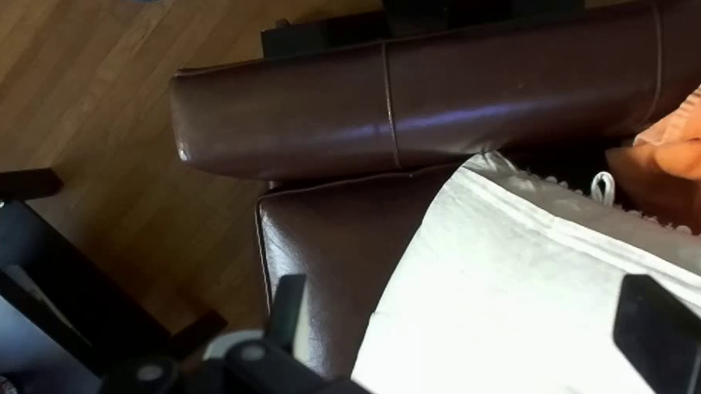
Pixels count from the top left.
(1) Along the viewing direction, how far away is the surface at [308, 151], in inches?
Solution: 25.7 inches
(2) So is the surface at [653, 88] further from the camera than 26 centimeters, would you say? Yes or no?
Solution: Yes
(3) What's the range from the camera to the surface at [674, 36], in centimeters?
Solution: 58.0 centimeters
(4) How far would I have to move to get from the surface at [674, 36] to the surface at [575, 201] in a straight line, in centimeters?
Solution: 18.7 centimeters
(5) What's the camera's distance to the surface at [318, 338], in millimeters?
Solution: 831 millimeters
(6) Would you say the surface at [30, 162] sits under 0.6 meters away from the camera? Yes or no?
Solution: No
